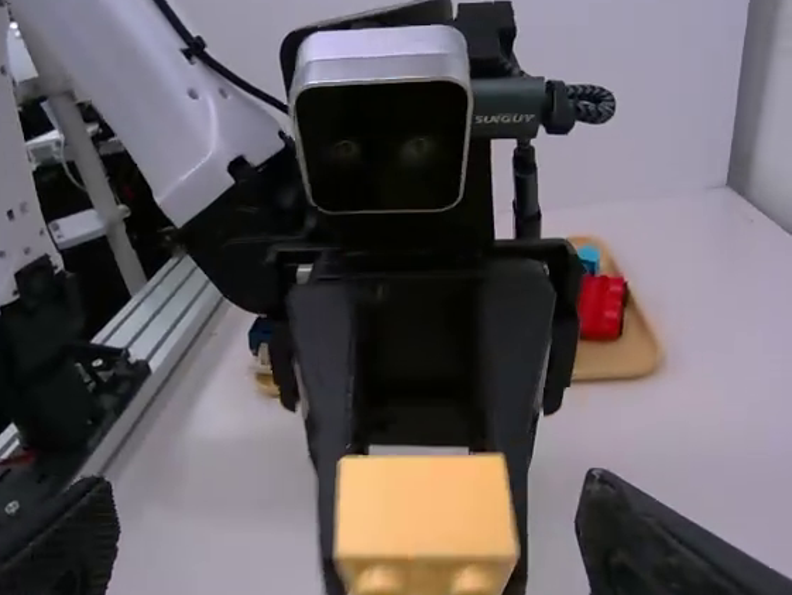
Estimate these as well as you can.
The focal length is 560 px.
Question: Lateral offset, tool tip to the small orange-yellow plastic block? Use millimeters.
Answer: 15mm right

